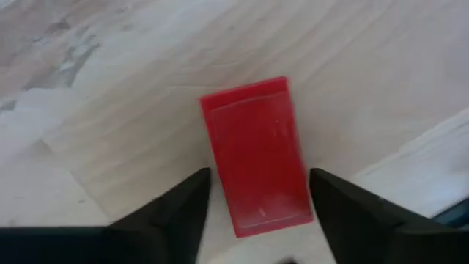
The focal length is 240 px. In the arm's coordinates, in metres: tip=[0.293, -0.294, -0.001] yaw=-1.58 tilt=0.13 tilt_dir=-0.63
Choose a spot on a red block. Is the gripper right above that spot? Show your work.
Red block: pixel (255, 155)
Going straight down, the gripper lands at: (258, 175)
Gap right in the image ≈ -0.004 m
Gap up in the image ≈ 0.015 m
Image right, in the arm's axes = (cos(yaw), sin(yaw)) = (cos(-1.58), sin(-1.58)) = (-0.009, -1.000)
Image up, in the arm's axes = (-sin(yaw), cos(yaw)) = (1.000, -0.009)
Move = gap right · image right + gap up · image up = -0.004 · (-0.009, -1.000) + 0.015 · (1.000, -0.009) = (0.015, 0.004) m
New position = tip + move = (0.293, -0.294) + (0.015, 0.004) = (0.308, -0.290) m
Length of the move = √(0.015² + 0.004²) = 0.016 m
Lined up (within 0.02 m)? 0.016 < 0.02, so yes
